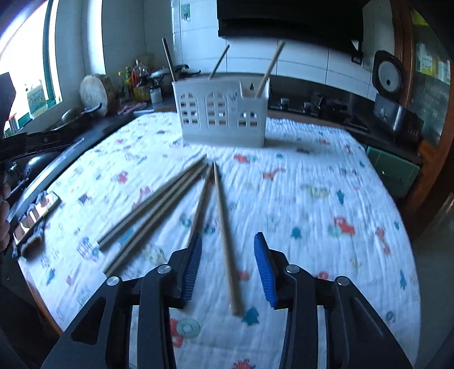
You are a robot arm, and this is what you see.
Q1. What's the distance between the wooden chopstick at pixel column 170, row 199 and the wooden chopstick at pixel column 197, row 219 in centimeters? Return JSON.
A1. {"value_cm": 6.1}

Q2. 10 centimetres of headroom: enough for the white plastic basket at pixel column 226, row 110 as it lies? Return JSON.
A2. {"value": false}

